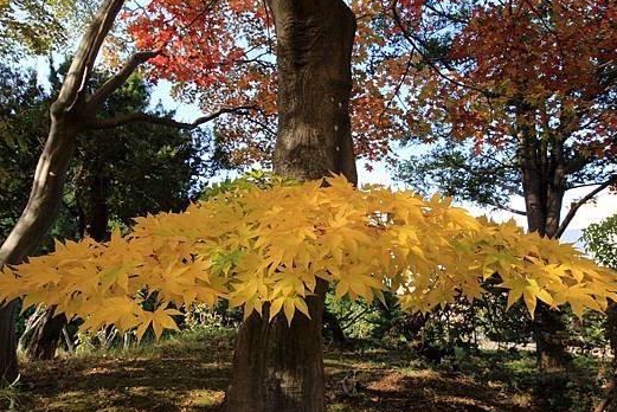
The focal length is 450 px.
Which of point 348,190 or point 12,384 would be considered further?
point 12,384

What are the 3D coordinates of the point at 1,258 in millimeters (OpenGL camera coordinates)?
(-3260, -560, -4691)

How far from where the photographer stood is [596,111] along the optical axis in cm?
844

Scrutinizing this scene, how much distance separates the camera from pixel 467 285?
201 cm

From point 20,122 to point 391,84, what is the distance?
28.0 feet

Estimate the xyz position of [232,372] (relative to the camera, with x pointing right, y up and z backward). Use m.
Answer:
(-0.47, -1.02, -2.74)

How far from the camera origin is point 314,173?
2797mm

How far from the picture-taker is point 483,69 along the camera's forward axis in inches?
273

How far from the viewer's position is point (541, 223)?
33.2ft

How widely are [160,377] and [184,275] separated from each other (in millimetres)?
4225

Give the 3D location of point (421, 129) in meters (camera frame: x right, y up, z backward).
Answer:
(2.15, 1.46, -8.63)

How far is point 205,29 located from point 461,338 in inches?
260

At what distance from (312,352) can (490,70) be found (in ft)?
19.2

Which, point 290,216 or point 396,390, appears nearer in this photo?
point 290,216

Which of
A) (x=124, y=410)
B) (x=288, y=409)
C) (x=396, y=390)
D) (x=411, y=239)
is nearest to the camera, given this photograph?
(x=411, y=239)

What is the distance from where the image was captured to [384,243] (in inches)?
61.3

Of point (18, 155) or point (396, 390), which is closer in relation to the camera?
point (396, 390)

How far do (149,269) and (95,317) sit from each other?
0.86ft

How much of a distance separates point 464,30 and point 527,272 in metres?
6.82

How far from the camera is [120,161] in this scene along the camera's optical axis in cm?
1150

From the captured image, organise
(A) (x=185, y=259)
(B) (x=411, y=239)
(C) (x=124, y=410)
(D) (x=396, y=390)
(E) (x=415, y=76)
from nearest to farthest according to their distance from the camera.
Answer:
1. (B) (x=411, y=239)
2. (A) (x=185, y=259)
3. (C) (x=124, y=410)
4. (D) (x=396, y=390)
5. (E) (x=415, y=76)

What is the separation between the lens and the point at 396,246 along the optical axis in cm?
154

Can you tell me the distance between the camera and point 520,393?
5.36 metres
